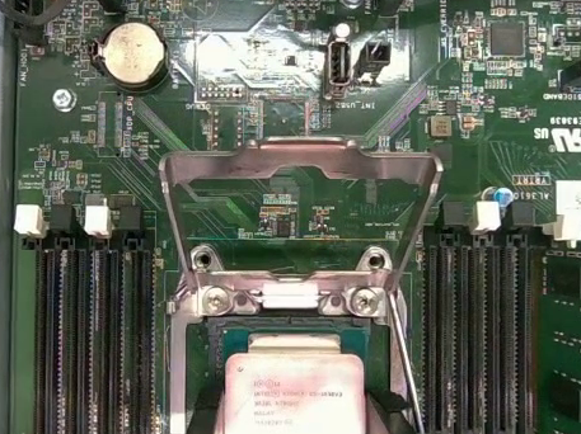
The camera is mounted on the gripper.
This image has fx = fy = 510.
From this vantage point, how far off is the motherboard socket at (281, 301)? about 6.3 inches
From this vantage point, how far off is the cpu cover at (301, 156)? about 6.5 inches
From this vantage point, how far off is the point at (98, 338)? about 6.2 inches
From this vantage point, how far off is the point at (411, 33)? about 6.7 inches
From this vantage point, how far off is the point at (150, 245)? about 6.4 inches
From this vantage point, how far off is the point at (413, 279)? about 6.5 inches
